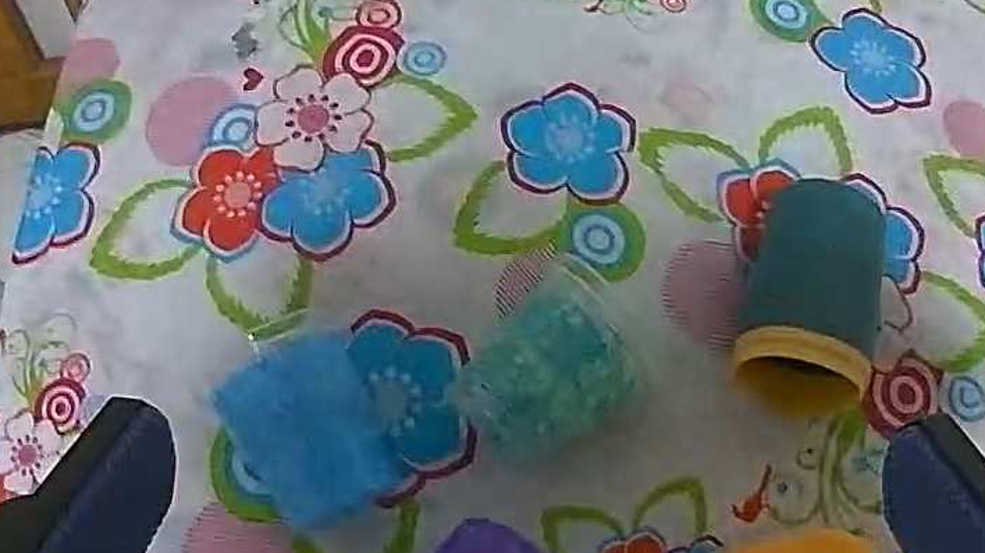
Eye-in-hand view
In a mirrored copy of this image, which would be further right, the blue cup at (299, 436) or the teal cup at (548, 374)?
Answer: the blue cup
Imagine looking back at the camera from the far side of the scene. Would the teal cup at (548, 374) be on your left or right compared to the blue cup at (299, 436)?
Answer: left
